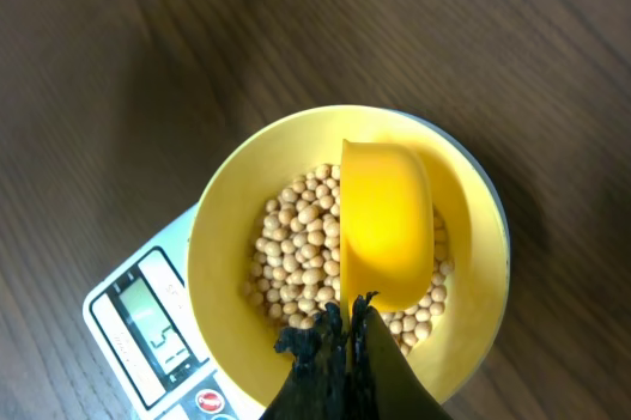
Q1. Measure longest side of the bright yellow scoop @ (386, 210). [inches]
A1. 2.1

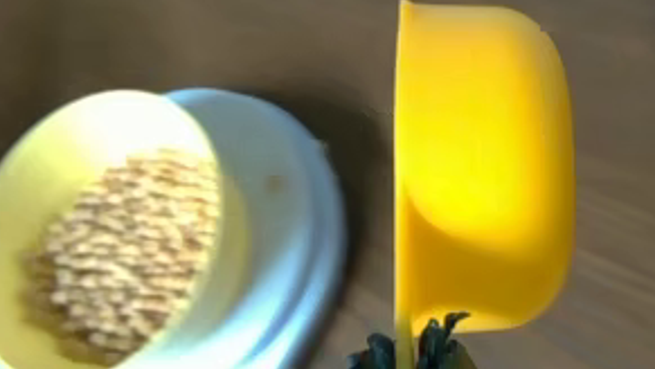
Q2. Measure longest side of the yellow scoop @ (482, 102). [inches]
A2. 2.2

